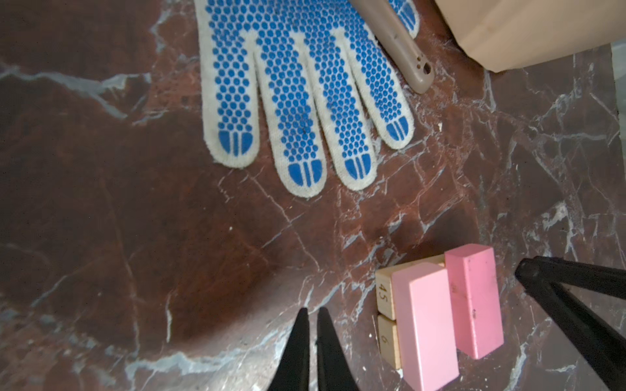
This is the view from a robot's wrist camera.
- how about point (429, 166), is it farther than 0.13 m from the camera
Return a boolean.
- true
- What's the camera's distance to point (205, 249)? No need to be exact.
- 0.11 m
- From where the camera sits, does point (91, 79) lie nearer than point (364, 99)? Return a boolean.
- true
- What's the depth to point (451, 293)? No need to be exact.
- 0.14 m
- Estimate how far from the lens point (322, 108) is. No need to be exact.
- 0.13 m
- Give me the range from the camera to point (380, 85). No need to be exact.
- 0.14 m
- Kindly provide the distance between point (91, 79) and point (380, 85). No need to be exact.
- 0.15 m
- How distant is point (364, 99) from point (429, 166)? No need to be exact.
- 0.07 m
